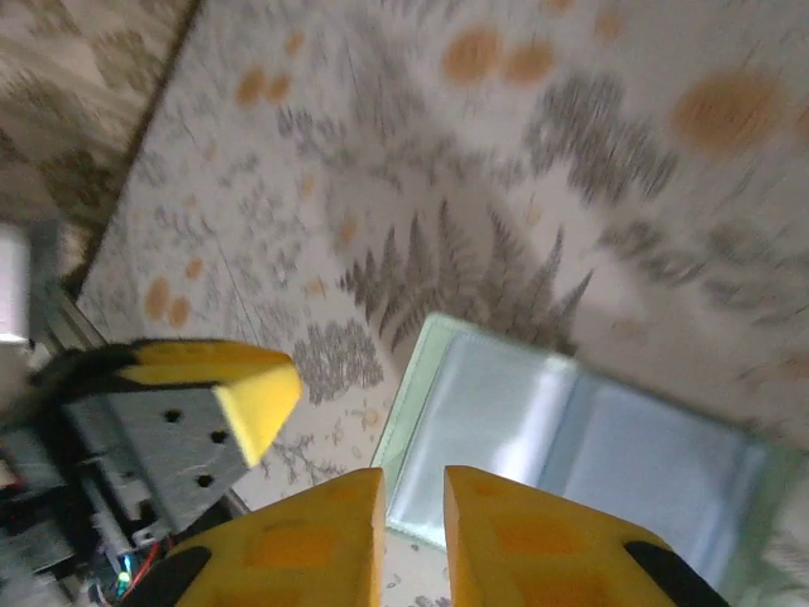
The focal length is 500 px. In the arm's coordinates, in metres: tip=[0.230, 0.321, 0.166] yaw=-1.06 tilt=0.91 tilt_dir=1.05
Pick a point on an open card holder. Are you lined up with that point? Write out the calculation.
Open card holder: pixel (570, 441)
Spot straight below the gripper: (602, 467)
Offset right in the picture ~ -0.012 m
Offset up in the picture ~ 0.011 m
Picture right, in the arm's axes = (cos(yaw), sin(yaw)) = (cos(-1.06), sin(-1.06)) = (0.489, -0.872)
Picture up, in the arm's axes = (-sin(yaw), cos(yaw)) = (0.872, 0.489)
Move = offset right * picture right + offset up * picture up = -0.012 * (0.489, -0.872) + 0.011 * (0.872, 0.489) = (0.004, 0.016) m
Target = tip + move = (0.230, 0.321) + (0.004, 0.016) = (0.234, 0.337) m
Distance to move = sqrt(0.004**2 + 0.016**2) = 0.016 m
Lined up (within 0.02 m)? 0.016 < 0.02, so yes
